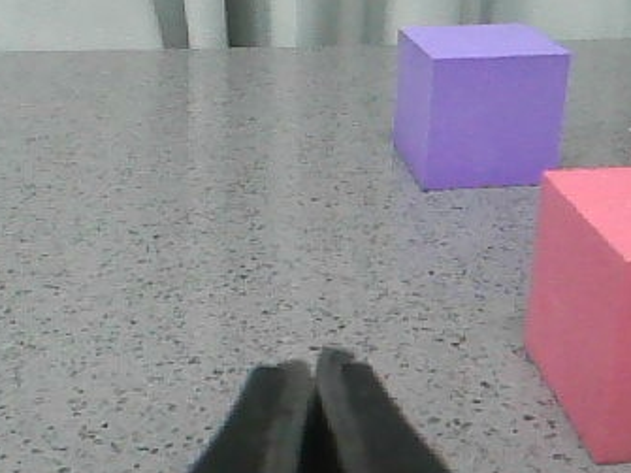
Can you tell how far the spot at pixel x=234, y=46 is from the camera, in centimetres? Roughly 67.2 cm
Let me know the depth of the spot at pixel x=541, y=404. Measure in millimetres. Roughly 265 mm
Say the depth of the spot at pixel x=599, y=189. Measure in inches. Roughly 10.1 in
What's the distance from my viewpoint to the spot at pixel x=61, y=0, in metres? Roughly 0.618 m
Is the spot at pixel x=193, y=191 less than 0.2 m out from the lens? Nope
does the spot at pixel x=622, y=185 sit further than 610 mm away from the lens Nope
